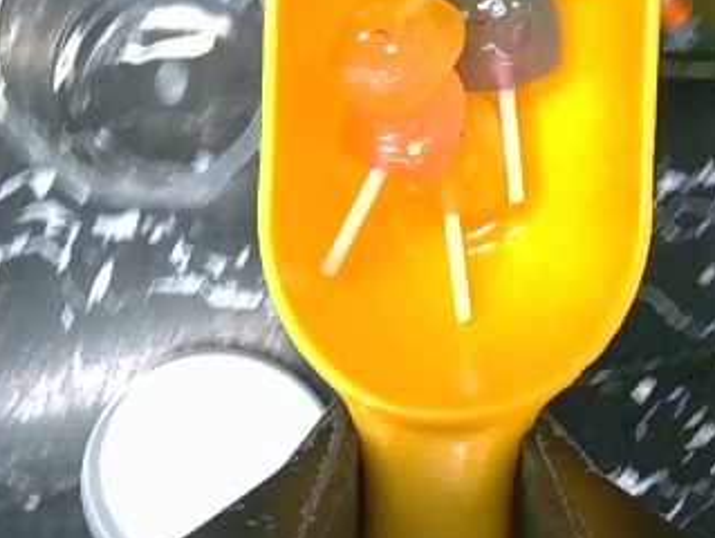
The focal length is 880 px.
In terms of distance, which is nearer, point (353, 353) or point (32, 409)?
point (353, 353)

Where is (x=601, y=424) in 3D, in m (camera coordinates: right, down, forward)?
(0.090, 0.057, 0.314)

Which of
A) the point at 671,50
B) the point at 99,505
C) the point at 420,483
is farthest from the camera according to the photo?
the point at 99,505

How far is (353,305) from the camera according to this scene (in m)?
0.130

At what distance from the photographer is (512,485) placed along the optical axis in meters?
0.123

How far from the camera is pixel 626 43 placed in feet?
0.408

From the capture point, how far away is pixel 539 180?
0.134m

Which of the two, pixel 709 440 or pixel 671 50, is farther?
pixel 709 440

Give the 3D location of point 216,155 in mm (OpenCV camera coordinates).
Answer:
(-47, -38, 306)

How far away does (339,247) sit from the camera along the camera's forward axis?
13.4 cm

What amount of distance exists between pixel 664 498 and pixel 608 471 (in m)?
0.025

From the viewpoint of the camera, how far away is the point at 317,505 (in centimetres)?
9.8

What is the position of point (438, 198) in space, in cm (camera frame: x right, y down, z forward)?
(1.3, -1.1, 13.6)

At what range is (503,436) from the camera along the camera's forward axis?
0.120m

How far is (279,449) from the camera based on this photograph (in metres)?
0.307

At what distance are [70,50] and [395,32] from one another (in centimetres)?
20.5

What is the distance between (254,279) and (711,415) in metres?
0.175

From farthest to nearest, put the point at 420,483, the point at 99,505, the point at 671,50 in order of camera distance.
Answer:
the point at 99,505
the point at 671,50
the point at 420,483

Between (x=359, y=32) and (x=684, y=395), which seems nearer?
(x=359, y=32)

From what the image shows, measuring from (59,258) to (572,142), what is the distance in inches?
8.72

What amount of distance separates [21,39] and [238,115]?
0.074 m

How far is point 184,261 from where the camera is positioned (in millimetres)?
309

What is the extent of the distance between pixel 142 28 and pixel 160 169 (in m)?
0.047
